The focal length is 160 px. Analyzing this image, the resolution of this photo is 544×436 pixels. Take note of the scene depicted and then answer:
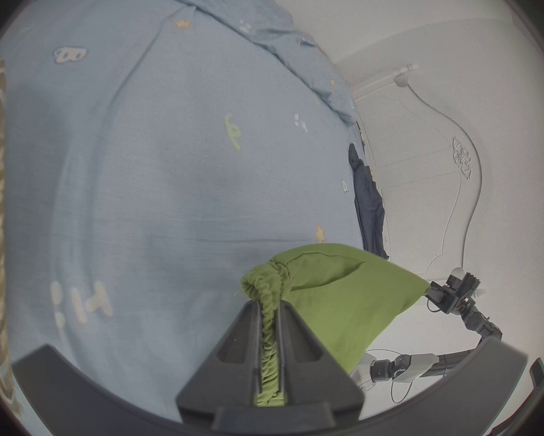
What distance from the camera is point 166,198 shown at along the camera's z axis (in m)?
0.122

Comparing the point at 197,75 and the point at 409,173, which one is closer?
the point at 197,75

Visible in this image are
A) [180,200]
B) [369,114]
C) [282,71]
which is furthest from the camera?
[369,114]

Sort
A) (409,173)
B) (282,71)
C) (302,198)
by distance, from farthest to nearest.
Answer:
(409,173), (282,71), (302,198)

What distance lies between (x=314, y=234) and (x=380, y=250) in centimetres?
50.6

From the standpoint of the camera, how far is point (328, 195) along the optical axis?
1.149 ft

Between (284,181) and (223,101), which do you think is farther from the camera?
(284,181)

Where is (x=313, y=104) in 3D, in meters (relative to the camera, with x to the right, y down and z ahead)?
(0.124, -0.337, 0.411)

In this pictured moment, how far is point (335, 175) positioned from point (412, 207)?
648mm

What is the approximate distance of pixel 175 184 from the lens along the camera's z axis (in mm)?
128

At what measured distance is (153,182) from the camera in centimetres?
11.5

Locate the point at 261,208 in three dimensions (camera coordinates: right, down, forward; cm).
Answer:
(-1.4, -1.2, 20.0)

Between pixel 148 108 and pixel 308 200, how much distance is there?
0.872 ft

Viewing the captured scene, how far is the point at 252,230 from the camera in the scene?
0.608ft

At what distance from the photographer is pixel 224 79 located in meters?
0.185

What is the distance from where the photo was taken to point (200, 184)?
0.482 feet

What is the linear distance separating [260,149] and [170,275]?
18.9 centimetres

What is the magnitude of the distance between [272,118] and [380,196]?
798 millimetres

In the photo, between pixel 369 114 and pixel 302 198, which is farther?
pixel 369 114

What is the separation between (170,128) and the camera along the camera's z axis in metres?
0.128

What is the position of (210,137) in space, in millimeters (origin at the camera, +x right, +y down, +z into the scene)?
(-68, -90, 161)

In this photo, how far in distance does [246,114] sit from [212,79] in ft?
0.231

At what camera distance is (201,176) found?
0.487 feet
